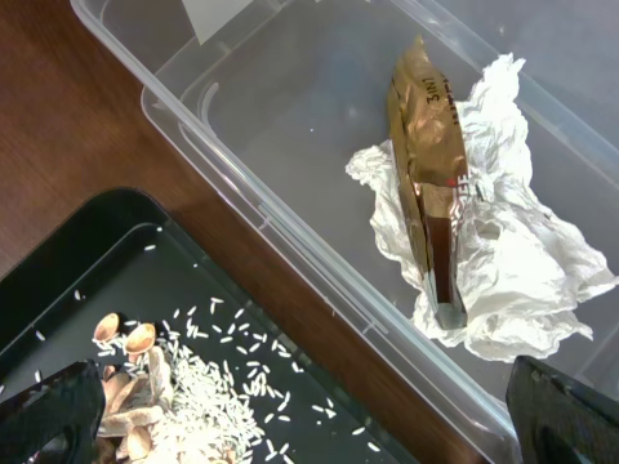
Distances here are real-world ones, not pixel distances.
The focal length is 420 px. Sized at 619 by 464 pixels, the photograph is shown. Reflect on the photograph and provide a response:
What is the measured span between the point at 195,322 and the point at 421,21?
0.812 feet

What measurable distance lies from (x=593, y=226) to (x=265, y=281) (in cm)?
20.2

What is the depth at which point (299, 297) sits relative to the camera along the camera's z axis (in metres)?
0.247

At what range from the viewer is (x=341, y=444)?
22.8cm

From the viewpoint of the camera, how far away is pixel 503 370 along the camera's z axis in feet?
0.762

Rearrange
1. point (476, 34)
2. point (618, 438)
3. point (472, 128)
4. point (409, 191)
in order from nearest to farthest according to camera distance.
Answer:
point (618, 438)
point (409, 191)
point (472, 128)
point (476, 34)

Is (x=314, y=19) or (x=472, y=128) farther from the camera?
(x=314, y=19)

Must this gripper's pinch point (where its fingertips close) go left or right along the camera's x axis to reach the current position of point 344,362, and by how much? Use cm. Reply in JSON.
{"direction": "right", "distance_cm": 2.1}

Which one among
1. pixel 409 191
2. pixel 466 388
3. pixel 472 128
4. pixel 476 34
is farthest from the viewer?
pixel 476 34

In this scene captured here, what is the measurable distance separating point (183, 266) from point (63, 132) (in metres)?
0.122

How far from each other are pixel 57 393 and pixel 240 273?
172 mm

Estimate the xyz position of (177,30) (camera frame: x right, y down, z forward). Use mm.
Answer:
(-80, -122, 252)

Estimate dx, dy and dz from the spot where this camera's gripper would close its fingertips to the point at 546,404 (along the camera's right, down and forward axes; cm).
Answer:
(4.7, 0.0, -1.4)

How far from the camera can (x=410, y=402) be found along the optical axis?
0.769 feet

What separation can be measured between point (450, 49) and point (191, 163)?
0.617ft

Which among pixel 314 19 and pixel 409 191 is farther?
pixel 314 19

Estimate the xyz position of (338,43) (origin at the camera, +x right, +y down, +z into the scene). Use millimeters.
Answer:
(20, -128, 283)

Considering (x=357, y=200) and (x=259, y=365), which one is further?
(x=357, y=200)

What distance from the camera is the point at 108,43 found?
6.52 inches

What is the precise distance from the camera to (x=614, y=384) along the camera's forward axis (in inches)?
9.10

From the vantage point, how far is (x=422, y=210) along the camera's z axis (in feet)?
0.692

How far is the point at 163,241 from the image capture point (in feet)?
0.825

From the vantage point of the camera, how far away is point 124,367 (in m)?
0.233

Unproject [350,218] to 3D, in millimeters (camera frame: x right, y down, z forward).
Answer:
(25, -8, 255)

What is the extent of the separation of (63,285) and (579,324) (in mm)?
291

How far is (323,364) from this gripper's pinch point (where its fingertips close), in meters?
0.150

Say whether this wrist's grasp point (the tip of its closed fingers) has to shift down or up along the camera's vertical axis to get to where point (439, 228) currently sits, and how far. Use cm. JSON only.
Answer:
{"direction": "up", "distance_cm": 3.6}
